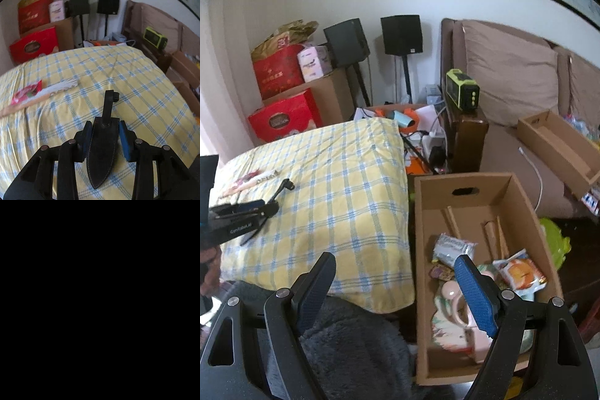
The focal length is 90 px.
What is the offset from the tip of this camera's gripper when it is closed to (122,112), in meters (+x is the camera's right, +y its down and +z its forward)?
(0.028, -0.014, 0.013)

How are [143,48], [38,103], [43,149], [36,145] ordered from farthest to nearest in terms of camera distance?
[143,48] → [38,103] → [36,145] → [43,149]

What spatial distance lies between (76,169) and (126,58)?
0.277 metres

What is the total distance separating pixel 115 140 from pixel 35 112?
137mm

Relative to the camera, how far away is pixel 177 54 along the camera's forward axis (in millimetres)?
617

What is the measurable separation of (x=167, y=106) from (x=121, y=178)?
152mm

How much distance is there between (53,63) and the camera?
0.739ft

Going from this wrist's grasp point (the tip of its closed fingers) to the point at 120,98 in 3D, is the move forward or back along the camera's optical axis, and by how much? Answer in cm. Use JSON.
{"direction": "forward", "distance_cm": 2.9}

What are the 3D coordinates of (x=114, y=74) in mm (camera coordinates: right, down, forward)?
(31, -54, 197)

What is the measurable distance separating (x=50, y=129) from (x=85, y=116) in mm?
58

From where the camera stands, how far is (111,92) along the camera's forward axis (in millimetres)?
146

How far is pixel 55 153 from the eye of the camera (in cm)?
6.8

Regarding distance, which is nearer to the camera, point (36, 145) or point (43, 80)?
point (36, 145)

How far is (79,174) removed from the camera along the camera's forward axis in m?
0.088

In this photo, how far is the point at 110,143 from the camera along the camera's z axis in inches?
4.29

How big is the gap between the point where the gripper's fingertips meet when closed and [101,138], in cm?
2.3

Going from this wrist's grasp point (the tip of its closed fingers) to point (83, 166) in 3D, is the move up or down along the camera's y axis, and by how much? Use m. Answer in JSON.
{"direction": "down", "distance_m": 0.048}

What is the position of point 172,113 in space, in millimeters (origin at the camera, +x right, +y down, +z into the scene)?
(139, 26, 142)

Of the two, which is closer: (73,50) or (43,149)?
(43,149)

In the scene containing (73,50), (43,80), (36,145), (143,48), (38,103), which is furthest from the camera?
(143,48)

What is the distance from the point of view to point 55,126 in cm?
12.7

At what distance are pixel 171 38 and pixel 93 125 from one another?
1.074 metres

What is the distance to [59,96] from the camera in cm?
15.8

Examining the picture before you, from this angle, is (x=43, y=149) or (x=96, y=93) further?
(x=96, y=93)

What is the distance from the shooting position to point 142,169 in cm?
4.6

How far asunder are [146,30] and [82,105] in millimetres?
581

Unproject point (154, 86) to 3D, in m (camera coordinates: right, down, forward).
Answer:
(0.119, -0.028, 0.182)
